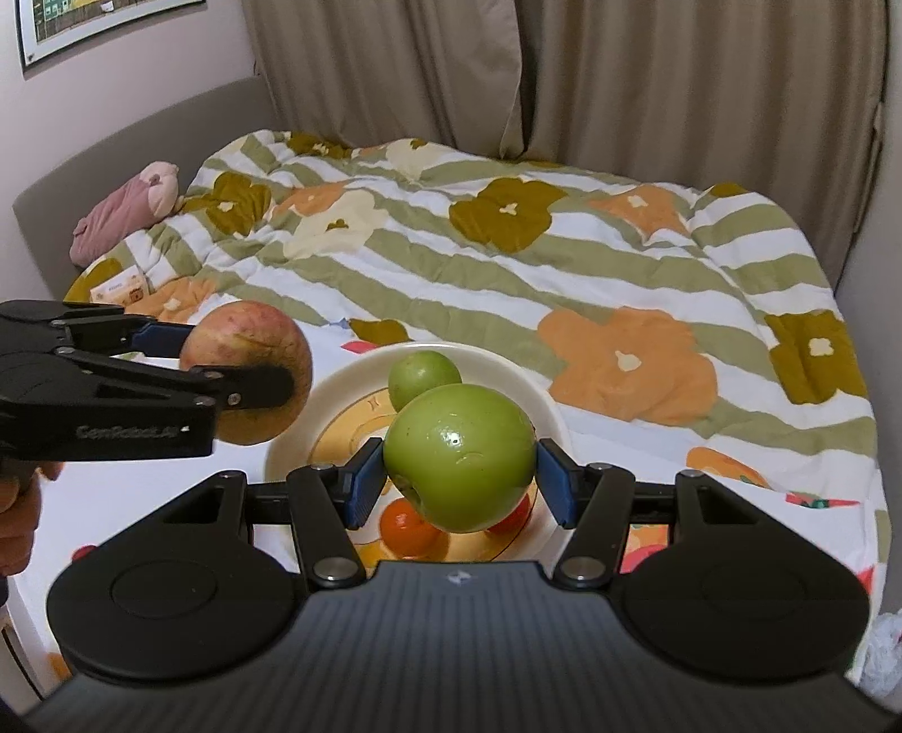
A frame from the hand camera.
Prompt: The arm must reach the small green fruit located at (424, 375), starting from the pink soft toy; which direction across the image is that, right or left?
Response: right

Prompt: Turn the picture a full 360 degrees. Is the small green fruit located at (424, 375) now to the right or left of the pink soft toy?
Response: right

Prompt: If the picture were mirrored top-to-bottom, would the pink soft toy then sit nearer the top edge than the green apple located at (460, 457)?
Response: no

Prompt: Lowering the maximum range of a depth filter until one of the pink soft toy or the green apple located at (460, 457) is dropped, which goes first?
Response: the pink soft toy

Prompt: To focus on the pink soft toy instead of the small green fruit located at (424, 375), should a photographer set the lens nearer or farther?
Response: farther

